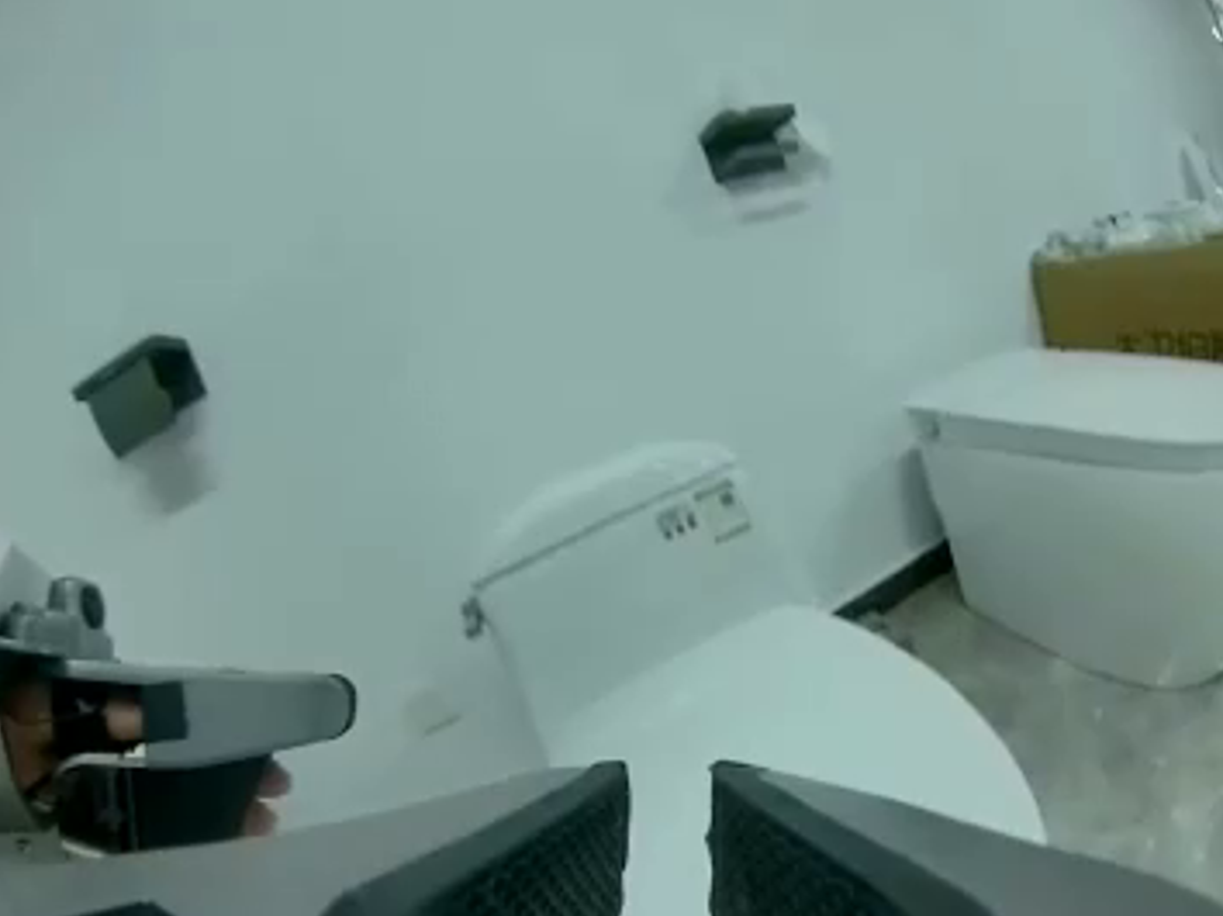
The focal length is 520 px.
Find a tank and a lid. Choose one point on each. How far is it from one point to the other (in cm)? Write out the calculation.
Tank: pixel (630, 561), depth ≈ 62.9 cm
Lid: pixel (1107, 409), depth ≈ 66.0 cm
Gap in the image plane ≈ 75.2 cm
Depth gap = 66.0 − 62.9 = 3.1 cm
Total distance = √(gap in the image plane² + depth gap²) = √(75.2² + 3.1²) = 75.3 cm
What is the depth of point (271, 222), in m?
0.66
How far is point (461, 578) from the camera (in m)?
0.87
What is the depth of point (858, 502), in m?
1.12
